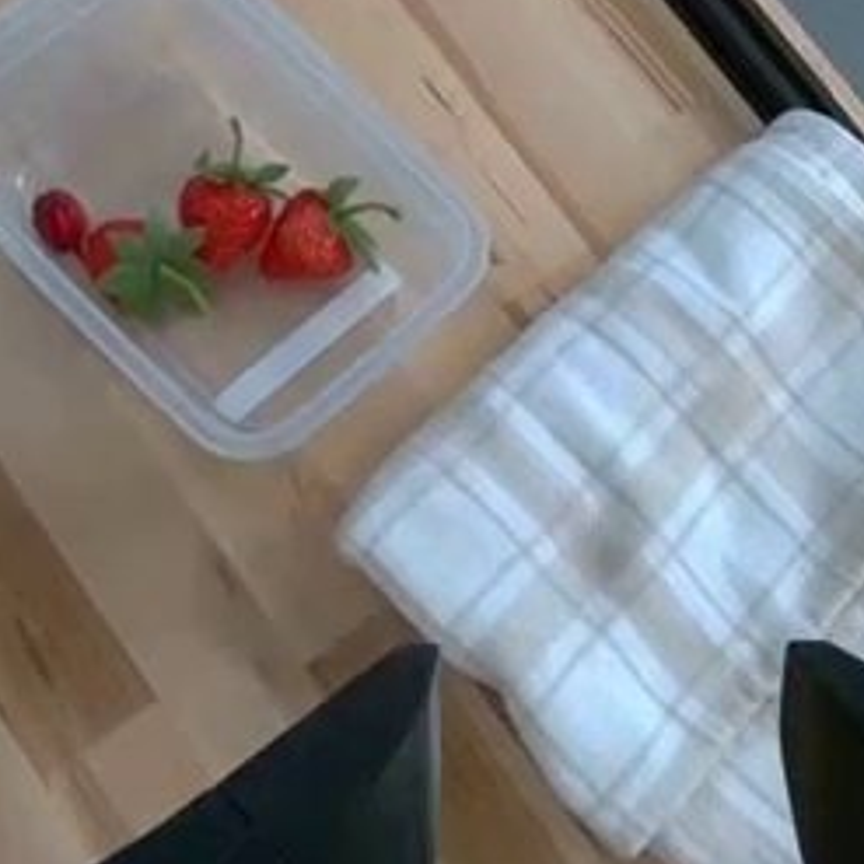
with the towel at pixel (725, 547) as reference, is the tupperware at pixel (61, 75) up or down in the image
Up.

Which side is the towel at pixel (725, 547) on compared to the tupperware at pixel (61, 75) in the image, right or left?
Right.

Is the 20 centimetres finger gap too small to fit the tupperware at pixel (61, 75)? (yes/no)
No.

